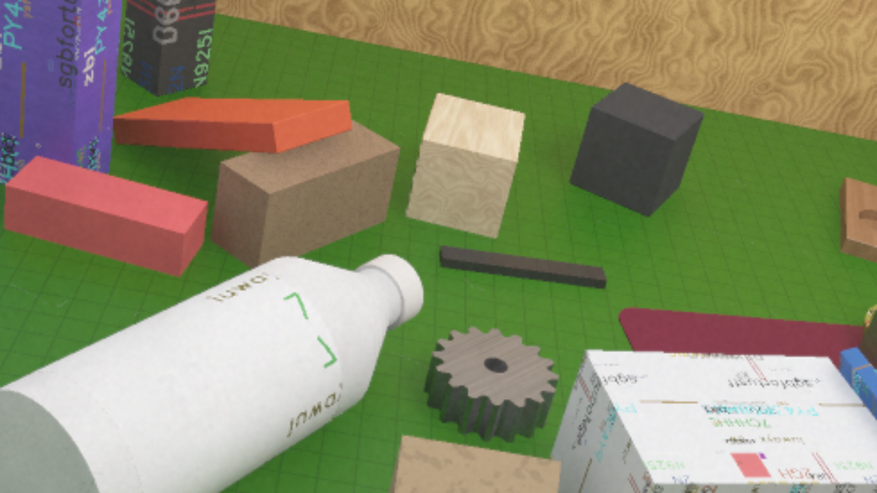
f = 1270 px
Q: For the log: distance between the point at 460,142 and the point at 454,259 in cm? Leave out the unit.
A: 6.2
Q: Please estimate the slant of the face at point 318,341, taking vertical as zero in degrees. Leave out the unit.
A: 45
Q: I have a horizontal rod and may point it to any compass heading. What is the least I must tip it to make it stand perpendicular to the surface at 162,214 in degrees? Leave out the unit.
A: 90
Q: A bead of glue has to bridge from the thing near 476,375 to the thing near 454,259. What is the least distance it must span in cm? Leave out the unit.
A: 7.6
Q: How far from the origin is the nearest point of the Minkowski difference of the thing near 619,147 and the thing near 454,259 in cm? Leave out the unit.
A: 8.1
